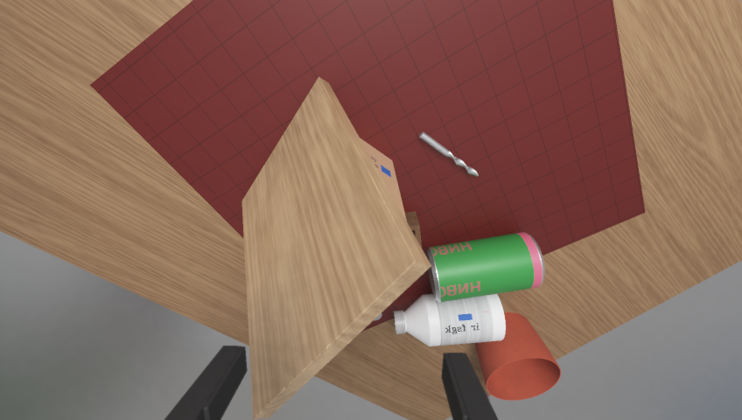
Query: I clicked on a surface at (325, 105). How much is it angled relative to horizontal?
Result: 70°
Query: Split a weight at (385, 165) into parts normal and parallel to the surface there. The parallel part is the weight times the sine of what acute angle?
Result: 90°
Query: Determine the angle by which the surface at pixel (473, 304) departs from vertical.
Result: 15°
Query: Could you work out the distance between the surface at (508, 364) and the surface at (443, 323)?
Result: 0.19 meters
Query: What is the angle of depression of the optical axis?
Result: 59°
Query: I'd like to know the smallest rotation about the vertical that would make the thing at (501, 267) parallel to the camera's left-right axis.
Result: 10°
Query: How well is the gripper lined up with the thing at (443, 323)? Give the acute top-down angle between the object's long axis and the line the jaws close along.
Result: 6°
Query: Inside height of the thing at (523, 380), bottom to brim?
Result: 0.08 meters
